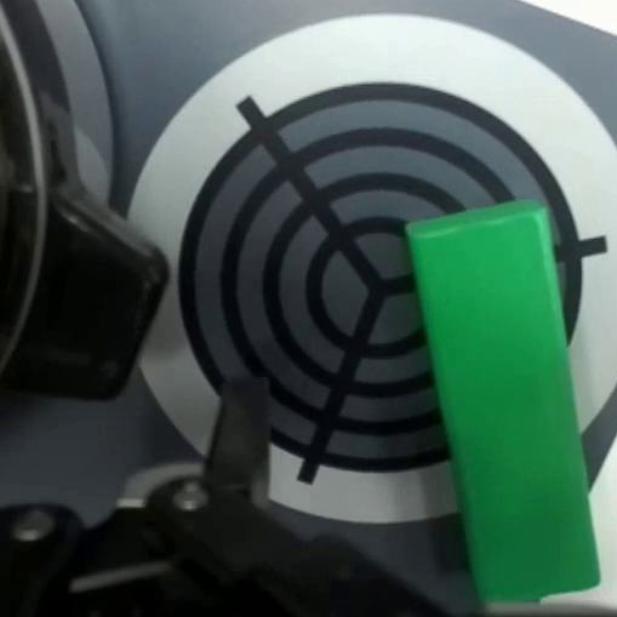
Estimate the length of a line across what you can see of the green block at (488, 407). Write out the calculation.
Real size ~ 2.9 cm
Edge pixels: (441, 417), (573, 391)
Size in pixels = sqrt((573 - 441)**2 + (417 - 391)**2) = 135 px
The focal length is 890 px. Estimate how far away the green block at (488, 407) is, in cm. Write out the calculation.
Depth = focal length * real size / size in pixels = 890 * 2.9 / 135 = 19.1 cm
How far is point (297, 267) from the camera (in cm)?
20.3
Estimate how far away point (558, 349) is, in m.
0.188
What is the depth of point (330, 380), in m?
0.210
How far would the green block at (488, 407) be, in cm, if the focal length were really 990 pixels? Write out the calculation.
Depth = focal length * real size / size in pixels = 990 * 2.9 / 135 = 21.3 cm
